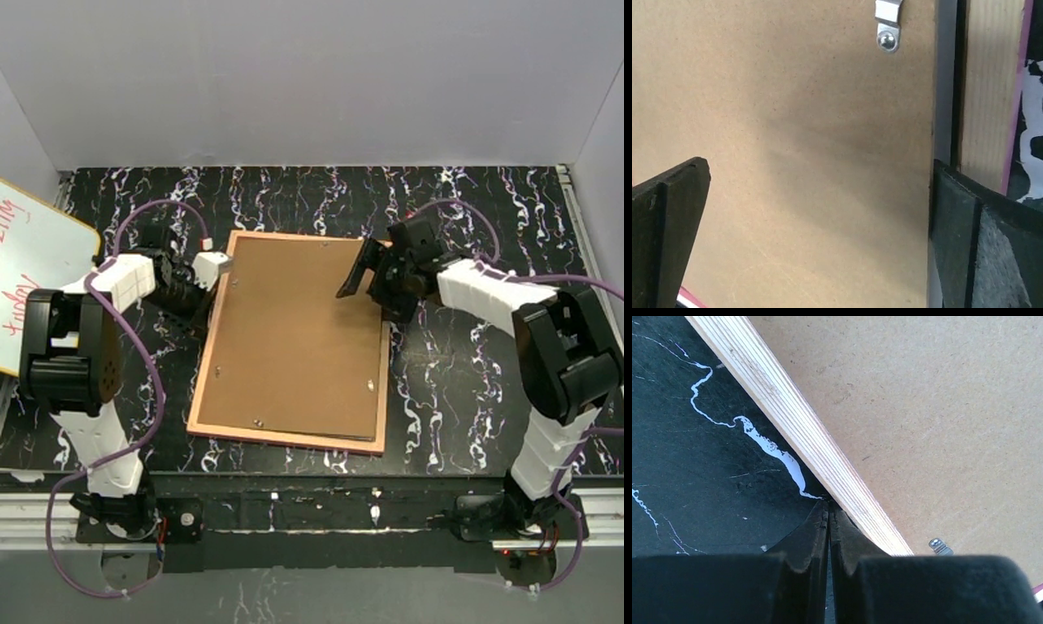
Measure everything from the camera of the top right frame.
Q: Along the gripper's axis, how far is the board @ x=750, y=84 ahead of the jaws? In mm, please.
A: 64
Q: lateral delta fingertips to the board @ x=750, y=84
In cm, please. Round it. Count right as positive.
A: -4
